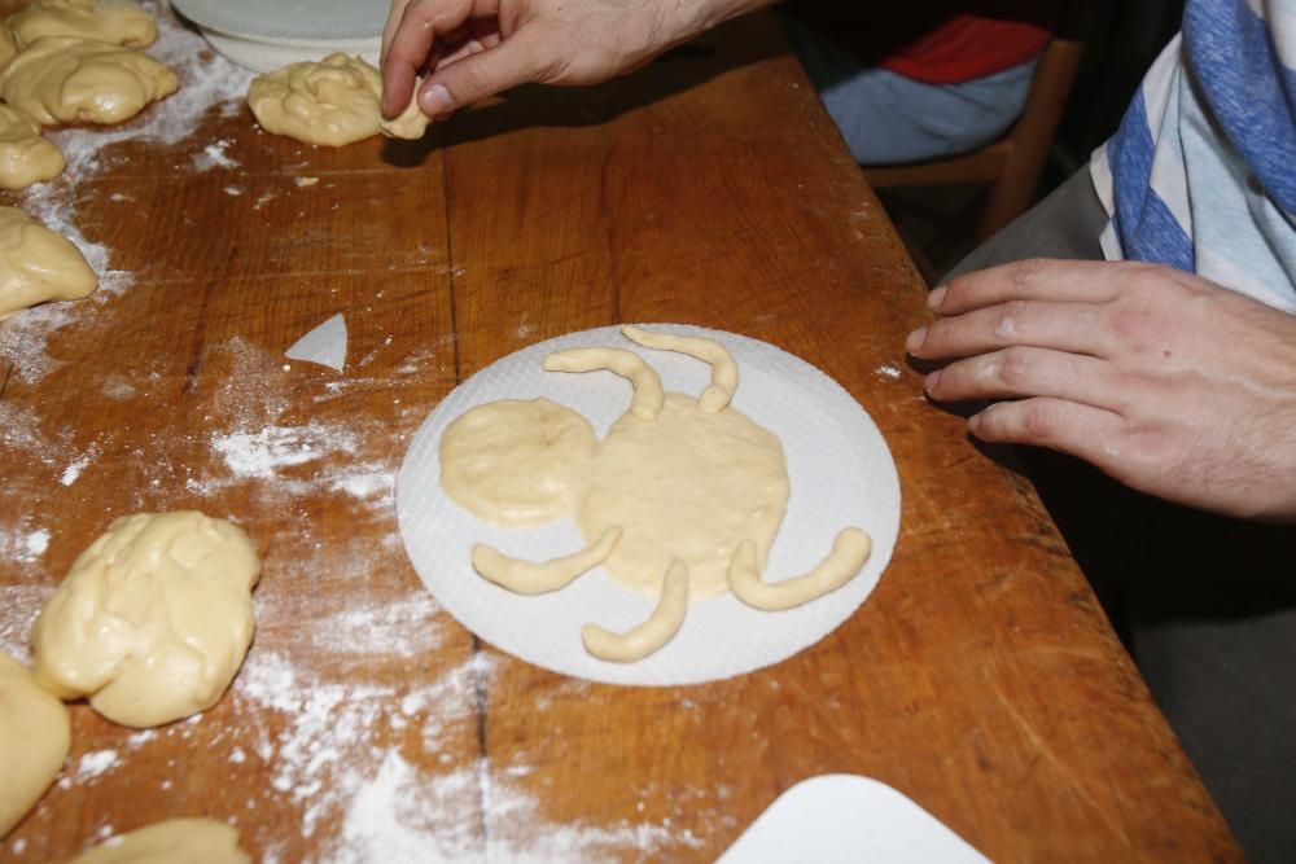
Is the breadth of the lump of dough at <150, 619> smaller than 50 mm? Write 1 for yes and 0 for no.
0

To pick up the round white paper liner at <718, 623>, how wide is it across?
241 mm.

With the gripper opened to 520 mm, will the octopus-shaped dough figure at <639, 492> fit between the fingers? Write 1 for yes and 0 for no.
1

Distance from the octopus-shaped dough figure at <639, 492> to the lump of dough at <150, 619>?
234 mm.

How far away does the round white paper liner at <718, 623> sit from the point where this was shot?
645 mm.

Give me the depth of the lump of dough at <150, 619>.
626 mm.

